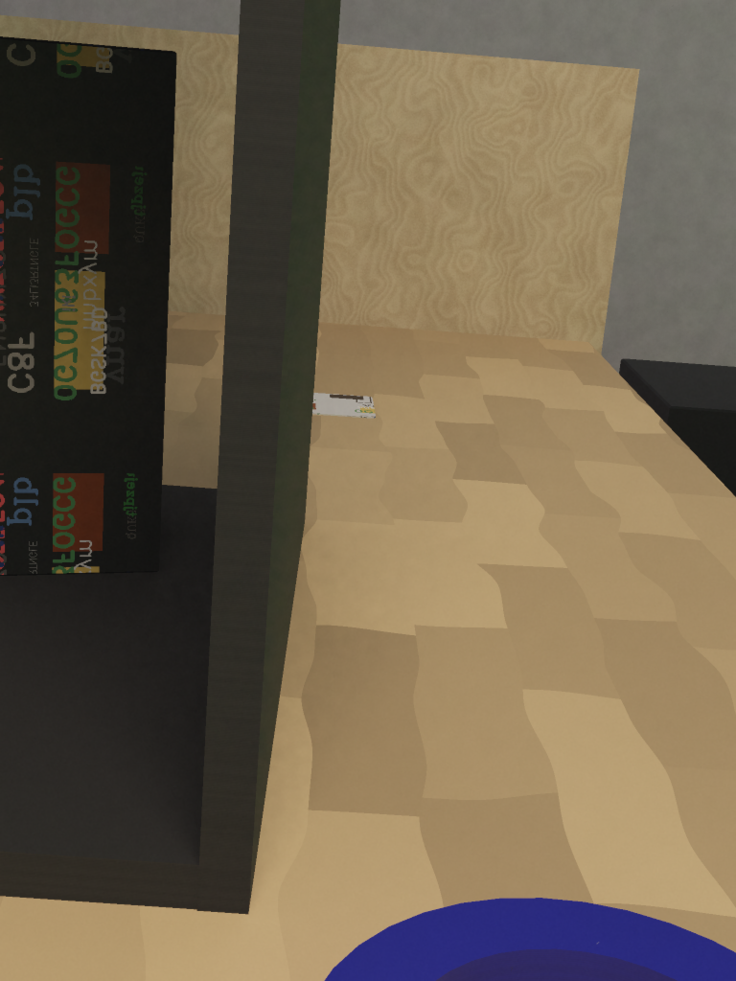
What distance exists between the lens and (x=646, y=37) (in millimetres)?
3706

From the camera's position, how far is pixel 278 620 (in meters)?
0.38

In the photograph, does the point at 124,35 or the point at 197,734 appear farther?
the point at 124,35

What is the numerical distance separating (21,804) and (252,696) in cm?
8.0

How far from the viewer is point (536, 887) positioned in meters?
0.35

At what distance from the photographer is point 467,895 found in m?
0.35

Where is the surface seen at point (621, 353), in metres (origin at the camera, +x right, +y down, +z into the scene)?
(0.754, -0.406, 3.951)

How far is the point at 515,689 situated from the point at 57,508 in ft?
0.59

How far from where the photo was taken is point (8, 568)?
1.631 feet

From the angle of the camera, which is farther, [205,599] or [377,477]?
[377,477]

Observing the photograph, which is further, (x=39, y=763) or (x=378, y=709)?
(x=378, y=709)

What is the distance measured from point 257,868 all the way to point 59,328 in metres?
0.21

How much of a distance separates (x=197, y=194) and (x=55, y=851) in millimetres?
825

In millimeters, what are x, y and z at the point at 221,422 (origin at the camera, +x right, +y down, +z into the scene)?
(-33, -15, 295)

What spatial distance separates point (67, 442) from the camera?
0.49 meters

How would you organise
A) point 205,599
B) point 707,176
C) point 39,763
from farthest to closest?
point 707,176 > point 205,599 > point 39,763

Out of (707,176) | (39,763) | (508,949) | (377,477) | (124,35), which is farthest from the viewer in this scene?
(707,176)

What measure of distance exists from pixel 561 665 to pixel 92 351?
207mm

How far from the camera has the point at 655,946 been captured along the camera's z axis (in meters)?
0.29

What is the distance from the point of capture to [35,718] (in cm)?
39.5

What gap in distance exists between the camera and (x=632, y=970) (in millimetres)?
289

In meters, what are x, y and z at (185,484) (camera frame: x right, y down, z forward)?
(-0.091, -0.003, 0.665)

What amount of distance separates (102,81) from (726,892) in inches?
12.79
